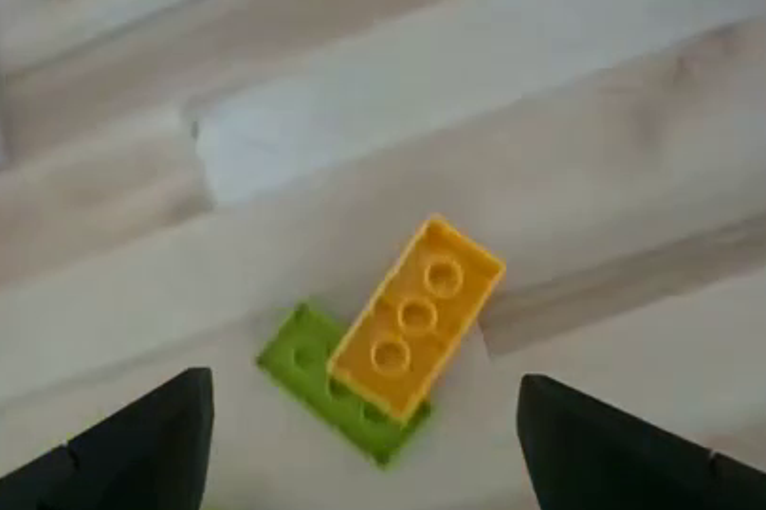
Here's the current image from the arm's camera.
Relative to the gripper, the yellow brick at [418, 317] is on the right.
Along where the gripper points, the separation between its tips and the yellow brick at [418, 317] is 9 cm.
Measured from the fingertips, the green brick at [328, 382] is 12 cm away.
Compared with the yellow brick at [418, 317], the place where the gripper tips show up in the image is lower.
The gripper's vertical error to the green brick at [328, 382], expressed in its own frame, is 5 cm down.
